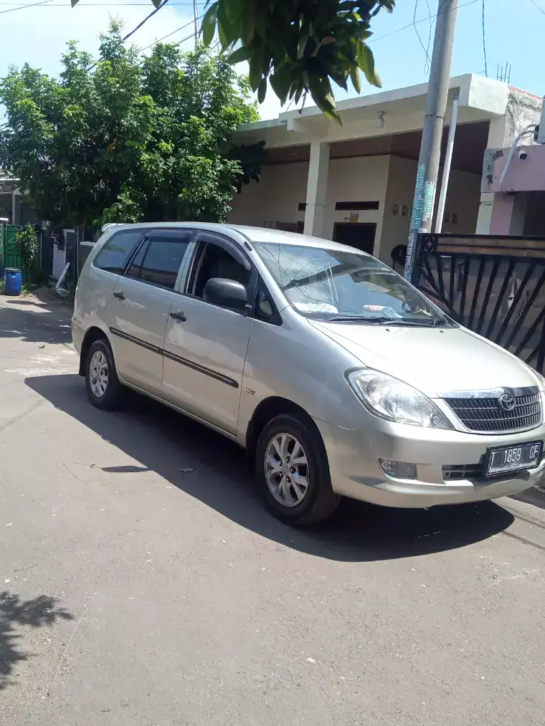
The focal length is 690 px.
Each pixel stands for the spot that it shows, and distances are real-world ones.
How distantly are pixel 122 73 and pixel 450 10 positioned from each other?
7.09 meters

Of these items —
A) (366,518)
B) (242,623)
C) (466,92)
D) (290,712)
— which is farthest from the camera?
(466,92)

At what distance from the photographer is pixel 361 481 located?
4000 mm

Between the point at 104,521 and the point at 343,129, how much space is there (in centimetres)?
938

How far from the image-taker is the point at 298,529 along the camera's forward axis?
440 centimetres

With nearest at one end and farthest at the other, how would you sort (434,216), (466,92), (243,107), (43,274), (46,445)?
1. (46,445)
2. (466,92)
3. (434,216)
4. (243,107)
5. (43,274)

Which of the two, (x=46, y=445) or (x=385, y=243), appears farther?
(x=385, y=243)

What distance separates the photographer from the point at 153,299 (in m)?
5.94

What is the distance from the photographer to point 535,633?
3.43 metres

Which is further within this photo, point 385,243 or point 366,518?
point 385,243

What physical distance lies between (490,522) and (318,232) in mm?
8397

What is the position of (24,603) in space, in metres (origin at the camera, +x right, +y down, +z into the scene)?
(-1.20, 1.16, 3.34)

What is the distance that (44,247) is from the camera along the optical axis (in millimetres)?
20442

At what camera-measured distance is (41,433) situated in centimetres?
603

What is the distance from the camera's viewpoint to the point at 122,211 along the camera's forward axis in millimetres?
12275

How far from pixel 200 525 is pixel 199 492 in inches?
23.2

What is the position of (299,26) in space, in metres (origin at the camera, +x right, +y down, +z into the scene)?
(0.10, -1.29, 2.62)

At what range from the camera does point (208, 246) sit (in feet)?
18.5

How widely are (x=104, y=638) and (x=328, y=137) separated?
10634 mm

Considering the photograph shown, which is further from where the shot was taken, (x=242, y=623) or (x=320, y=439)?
(x=320, y=439)

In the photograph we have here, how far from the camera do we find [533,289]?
668cm

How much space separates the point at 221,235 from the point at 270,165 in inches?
448

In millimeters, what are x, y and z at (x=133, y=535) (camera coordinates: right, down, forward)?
(-837, 1039, 4151)
